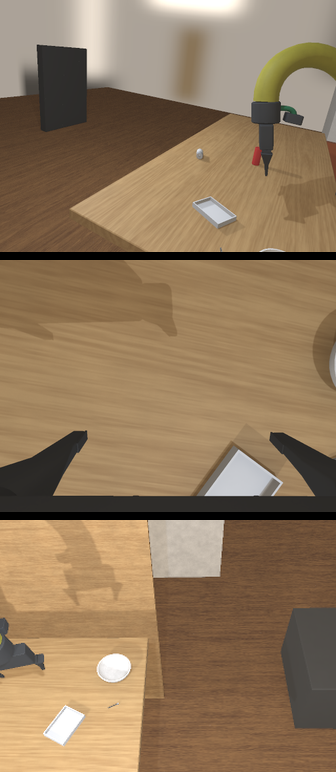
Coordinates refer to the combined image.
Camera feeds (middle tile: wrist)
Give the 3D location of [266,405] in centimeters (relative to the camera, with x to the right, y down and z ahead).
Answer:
(11.3, 2.2, 27.0)

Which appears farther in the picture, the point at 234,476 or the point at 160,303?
the point at 234,476

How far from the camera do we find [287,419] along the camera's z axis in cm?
27.4

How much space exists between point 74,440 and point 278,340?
0.786ft

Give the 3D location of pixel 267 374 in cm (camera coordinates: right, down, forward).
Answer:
(11.3, -1.3, 26.8)

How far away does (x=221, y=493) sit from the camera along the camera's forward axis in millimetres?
267

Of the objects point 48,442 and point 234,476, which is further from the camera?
point 234,476

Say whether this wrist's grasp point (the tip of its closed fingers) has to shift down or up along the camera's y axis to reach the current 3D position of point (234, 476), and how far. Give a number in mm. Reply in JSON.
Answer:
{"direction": "down", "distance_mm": 74}

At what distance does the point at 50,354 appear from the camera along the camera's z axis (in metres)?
0.24

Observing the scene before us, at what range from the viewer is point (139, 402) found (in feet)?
0.83

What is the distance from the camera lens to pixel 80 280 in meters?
0.24

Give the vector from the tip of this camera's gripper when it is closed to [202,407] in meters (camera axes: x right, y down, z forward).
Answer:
(0.032, -0.004, 0.128)

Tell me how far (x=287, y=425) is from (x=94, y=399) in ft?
0.72

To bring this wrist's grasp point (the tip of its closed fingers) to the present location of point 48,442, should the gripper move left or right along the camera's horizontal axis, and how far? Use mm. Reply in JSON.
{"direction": "left", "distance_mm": 129}

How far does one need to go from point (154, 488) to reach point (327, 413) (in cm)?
22.1

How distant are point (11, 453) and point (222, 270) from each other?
290mm

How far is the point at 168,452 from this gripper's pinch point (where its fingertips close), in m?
0.14

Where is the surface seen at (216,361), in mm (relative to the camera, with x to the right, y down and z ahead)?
(53, -27, 259)

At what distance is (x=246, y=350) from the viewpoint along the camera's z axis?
0.861 feet

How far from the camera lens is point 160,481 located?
0.26m

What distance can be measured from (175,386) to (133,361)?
0.171 feet

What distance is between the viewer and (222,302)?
0.838 feet

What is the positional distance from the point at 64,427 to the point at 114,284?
0.511ft

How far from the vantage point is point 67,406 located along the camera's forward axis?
24.3 centimetres
